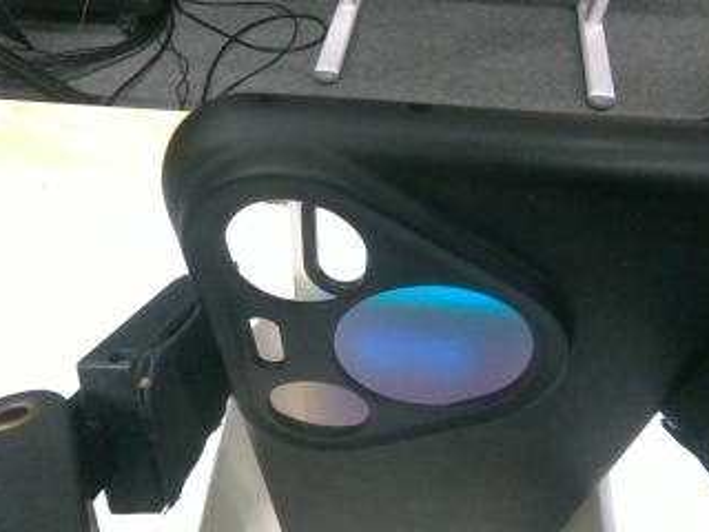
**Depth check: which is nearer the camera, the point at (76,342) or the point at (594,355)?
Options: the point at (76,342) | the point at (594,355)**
the point at (594,355)

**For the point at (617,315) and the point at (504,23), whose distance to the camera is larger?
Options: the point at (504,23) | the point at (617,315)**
the point at (504,23)

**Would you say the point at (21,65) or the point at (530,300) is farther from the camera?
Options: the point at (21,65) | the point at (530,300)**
the point at (21,65)

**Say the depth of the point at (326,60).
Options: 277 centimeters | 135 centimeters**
135 centimeters

